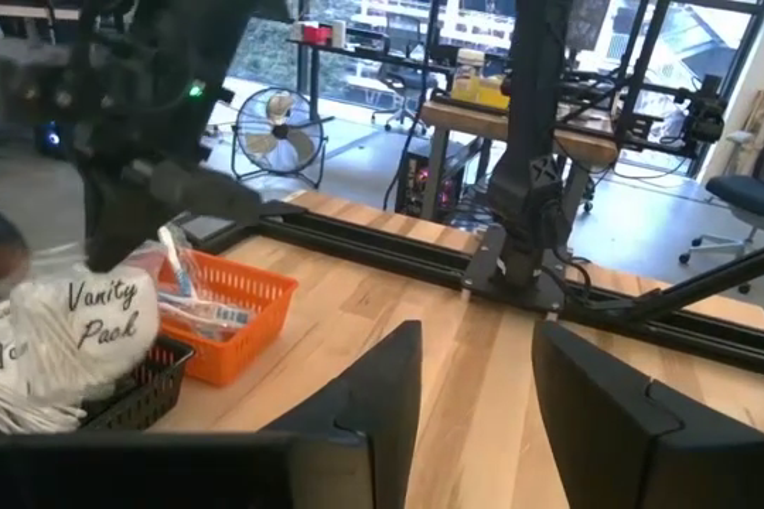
Distance from the jaw tips to the orange bin at (246, 287) along the approach axis? Use cm. Tell me briefly.
32.0 cm or so.

Does the orange bin at (246, 287) appear on the left or right relative to the tool tip? Tell me briefly.
Hmm, left.

